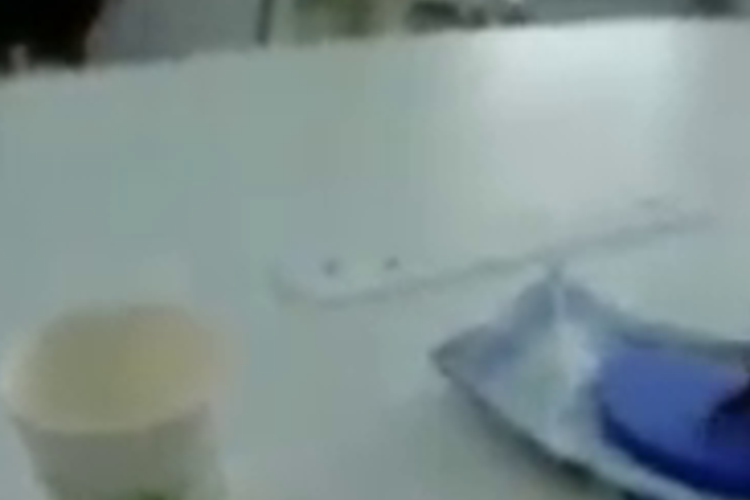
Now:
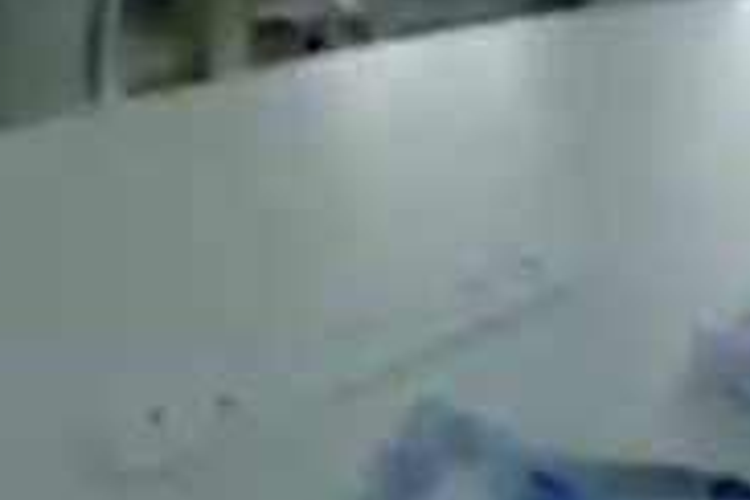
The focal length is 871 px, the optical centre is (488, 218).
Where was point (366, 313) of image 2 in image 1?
[510, 217]
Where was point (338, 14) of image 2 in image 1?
[500, 3]
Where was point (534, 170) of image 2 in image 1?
[666, 134]
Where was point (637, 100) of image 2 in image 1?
out of view
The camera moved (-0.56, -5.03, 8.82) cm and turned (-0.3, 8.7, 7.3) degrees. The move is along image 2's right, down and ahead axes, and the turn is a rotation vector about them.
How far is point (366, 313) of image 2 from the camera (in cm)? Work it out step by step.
Match in image 1: (510, 217)
Lens distortion: small
Without the rotation = (510, 217) rotated by (0.3, -8.7, -7.3) degrees = (377, 218)
Shift in y = 218 - 313 = -95 px
Pixels from centre = 218 - 218 = 0 px
Depth = (focal length * move down - pixels from centre * move ahead) / shift = (871 * (-5.03) - 0 * 8.82) / (-95) = (-4381.13 - 0) / (-95) = -4381.13 / (-95) = 46.1 cm
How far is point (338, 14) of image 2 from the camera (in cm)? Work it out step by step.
Match in image 1: (500, 3)
Lens distortion: small
Without the rotation = (500, 3) rotated by (0.3, -8.7, -7.3) degrees = (339, 4)
Shift in y = 4 - 14 = -10 px
Pixels from centre = 4 - 218 = -214 px
Depth = (focal length * move down - pixels from centre * move ahead) / shift = (871 * (-5.03) - (-214) * 8.82) / (-10) = (-4381.13 - (-1887.48)) / (-10) = -2493.65 / (-10) = 249.4 cm
